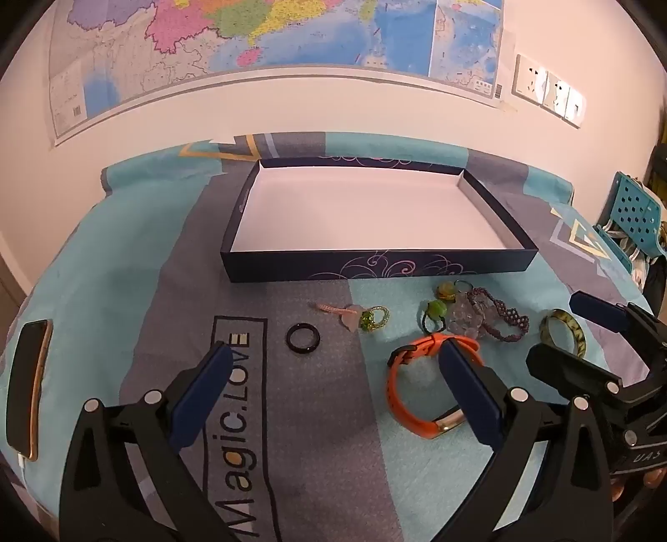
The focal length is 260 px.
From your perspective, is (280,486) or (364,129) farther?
(364,129)

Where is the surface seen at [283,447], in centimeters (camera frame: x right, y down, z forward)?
(-2.8, 9.8, 11.4)

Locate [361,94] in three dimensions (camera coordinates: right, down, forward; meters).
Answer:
(0.040, -0.270, 0.327)

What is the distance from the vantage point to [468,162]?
390mm

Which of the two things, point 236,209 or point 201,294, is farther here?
point 236,209

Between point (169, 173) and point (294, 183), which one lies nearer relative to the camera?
point (294, 183)

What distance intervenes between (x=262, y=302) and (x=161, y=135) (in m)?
0.382

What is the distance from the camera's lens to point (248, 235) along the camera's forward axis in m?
0.233

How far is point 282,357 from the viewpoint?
15.5cm

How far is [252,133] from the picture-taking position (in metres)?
0.354

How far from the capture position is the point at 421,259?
19.5cm

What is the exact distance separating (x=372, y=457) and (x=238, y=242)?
0.203 m

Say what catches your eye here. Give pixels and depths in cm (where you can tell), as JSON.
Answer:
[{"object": "wall map", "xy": [267, 37]}, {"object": "dark blue box", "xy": [375, 267], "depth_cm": 19.7}]

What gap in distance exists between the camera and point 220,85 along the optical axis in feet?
0.950

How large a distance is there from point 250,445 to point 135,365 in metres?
0.103

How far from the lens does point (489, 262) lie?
20.6 cm

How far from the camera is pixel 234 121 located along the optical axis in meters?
0.336

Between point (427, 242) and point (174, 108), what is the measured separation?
1.418 feet
